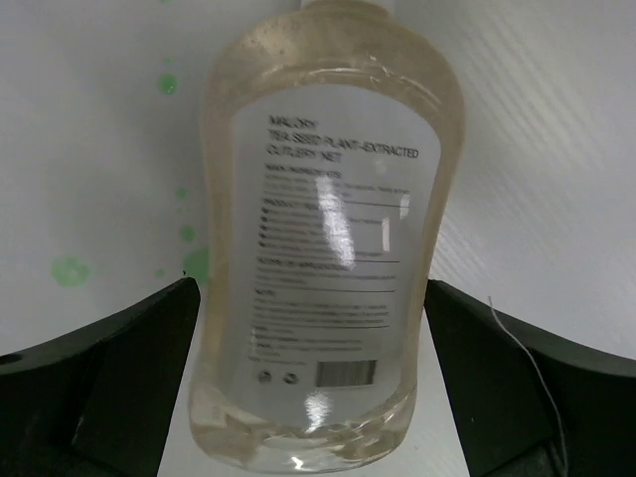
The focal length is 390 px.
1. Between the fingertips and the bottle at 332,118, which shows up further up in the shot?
the bottle at 332,118
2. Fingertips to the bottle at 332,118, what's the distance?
6.9 centimeters
